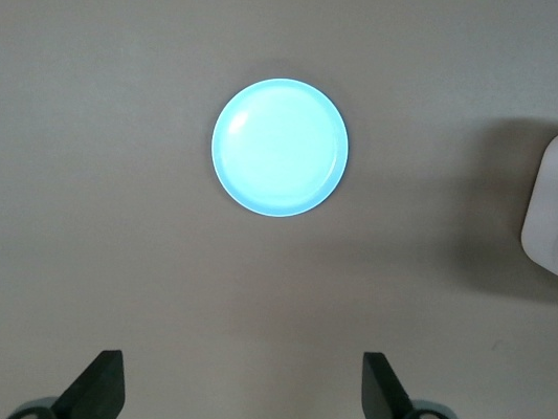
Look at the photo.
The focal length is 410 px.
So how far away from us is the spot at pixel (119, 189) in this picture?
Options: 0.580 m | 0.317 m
0.580 m
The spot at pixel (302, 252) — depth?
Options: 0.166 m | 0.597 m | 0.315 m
0.597 m
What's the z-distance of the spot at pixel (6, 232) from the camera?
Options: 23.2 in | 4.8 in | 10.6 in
23.2 in
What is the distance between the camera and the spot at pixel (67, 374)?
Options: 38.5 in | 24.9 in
24.9 in
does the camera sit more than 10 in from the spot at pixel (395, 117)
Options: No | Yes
Yes
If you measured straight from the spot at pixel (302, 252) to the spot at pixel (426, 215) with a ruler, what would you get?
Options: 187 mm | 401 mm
187 mm
